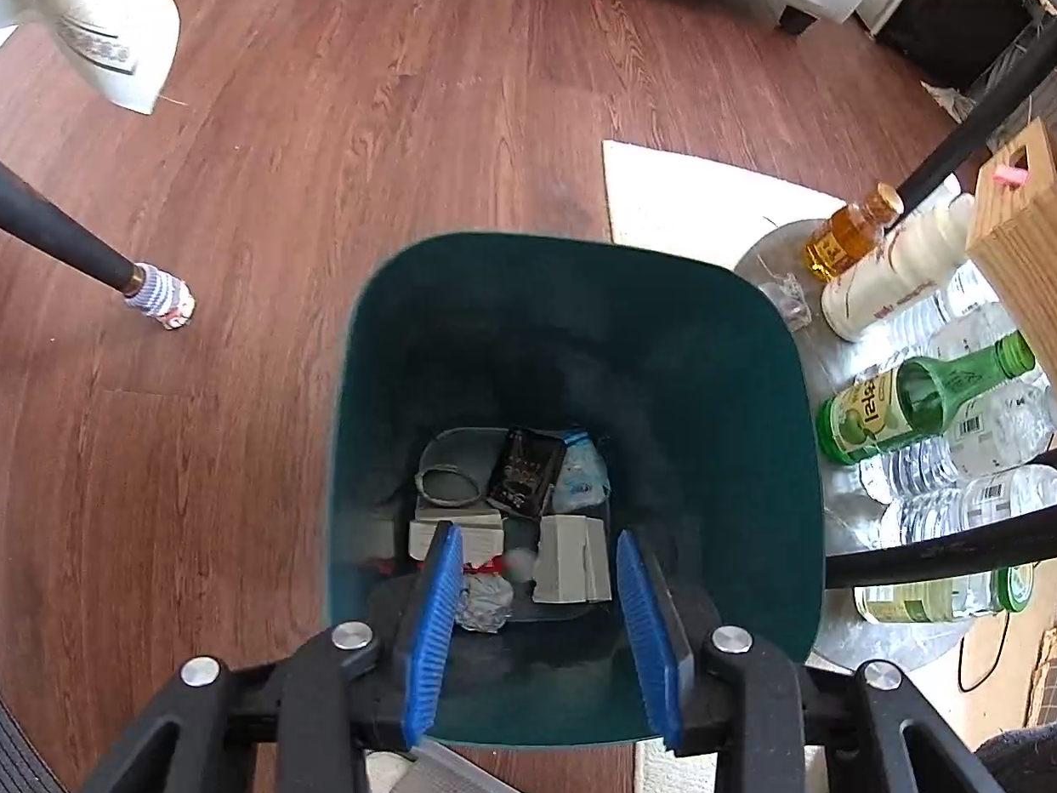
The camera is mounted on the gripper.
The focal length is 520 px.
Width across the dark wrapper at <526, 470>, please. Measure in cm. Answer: Close to 5.4 centimetres.
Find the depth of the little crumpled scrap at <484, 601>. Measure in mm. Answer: I'd say 421 millimetres.
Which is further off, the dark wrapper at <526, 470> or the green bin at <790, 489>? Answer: The dark wrapper is further away.
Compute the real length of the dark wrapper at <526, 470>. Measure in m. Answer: close to 0.077 metres
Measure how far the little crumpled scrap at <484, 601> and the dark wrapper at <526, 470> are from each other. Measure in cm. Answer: Around 12.1 centimetres, point to point.
